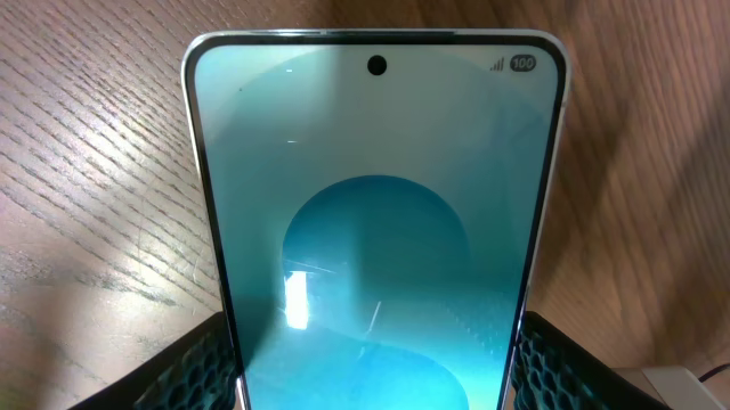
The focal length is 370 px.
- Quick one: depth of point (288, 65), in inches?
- 2.5 in
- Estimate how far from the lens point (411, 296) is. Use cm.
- 8.3 cm
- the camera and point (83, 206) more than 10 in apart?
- no
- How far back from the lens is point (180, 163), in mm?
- 168 mm
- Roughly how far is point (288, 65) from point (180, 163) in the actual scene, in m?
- 0.126 m
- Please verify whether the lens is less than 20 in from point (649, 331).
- yes
